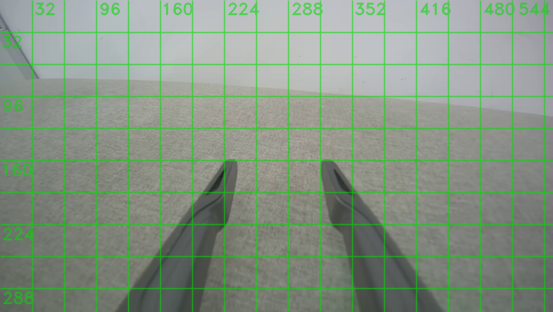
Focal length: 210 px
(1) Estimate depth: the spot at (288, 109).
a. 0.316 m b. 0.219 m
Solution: b.
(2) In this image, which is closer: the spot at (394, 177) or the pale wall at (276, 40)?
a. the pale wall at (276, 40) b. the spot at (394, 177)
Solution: b.
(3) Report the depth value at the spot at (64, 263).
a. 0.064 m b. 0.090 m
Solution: b.
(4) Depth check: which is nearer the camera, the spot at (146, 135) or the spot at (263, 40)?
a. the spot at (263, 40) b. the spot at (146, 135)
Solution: b.
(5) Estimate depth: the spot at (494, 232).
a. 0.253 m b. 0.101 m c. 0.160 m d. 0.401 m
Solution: b.
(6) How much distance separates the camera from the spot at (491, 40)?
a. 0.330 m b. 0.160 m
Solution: a.
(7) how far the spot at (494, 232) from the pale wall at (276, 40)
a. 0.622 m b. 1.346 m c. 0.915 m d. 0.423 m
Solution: d.
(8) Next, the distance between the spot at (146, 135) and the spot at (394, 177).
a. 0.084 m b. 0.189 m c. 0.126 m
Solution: b.
